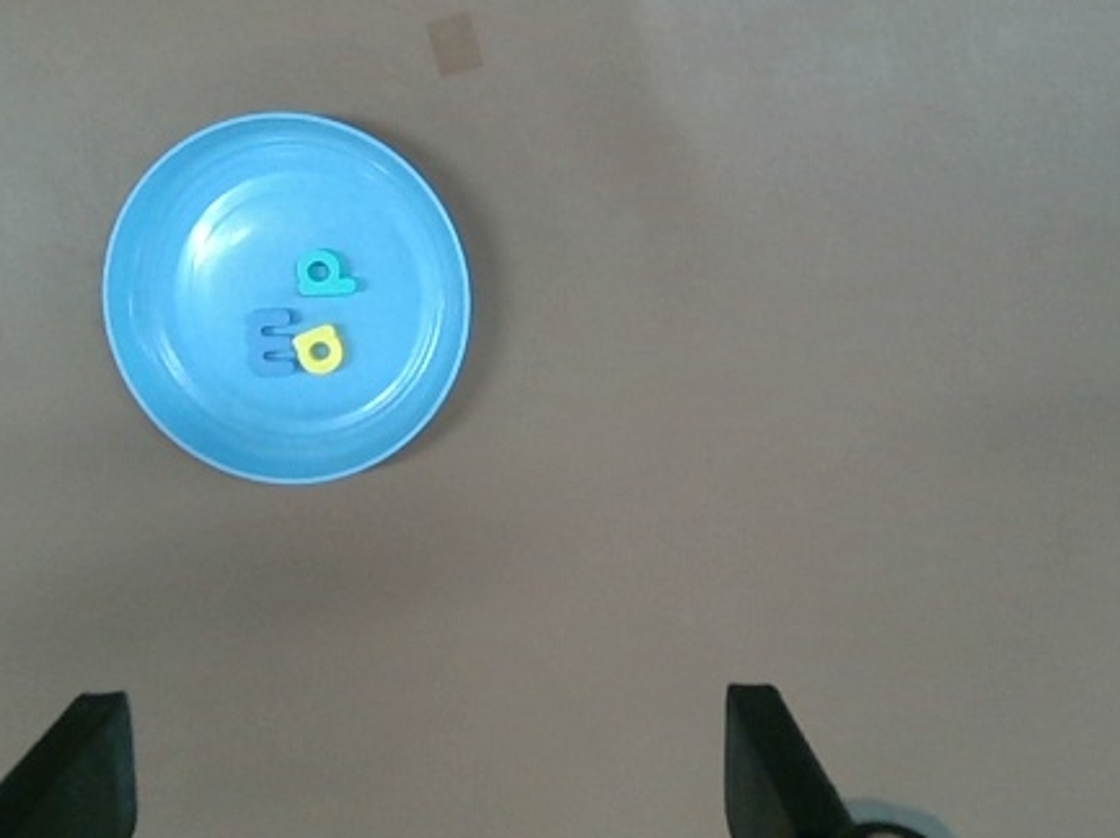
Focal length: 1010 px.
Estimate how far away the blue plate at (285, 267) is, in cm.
54.0
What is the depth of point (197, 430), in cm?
55.0
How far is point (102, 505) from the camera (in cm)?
58.0
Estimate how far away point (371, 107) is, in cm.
53.9
